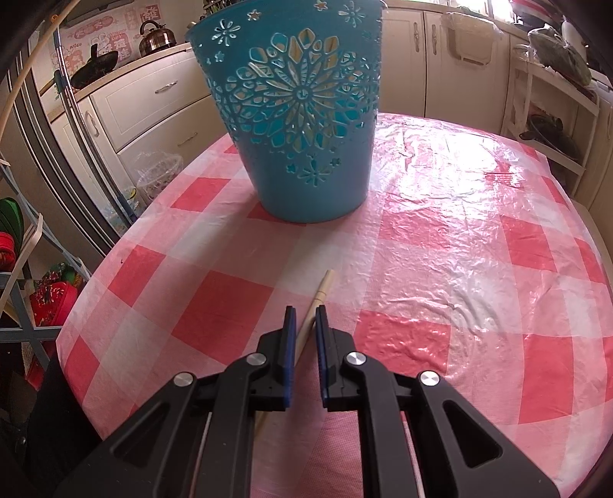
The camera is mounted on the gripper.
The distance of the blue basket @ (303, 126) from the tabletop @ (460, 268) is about 13 cm.
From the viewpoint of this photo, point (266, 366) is 7 cm away.
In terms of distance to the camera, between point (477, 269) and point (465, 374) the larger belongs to point (477, 269).
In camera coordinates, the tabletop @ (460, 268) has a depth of 13 cm.
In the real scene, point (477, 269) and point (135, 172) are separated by 117 cm, point to point.
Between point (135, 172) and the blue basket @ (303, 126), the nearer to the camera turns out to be the blue basket @ (303, 126).
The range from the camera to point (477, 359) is 9 cm.
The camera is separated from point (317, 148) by 13 cm.
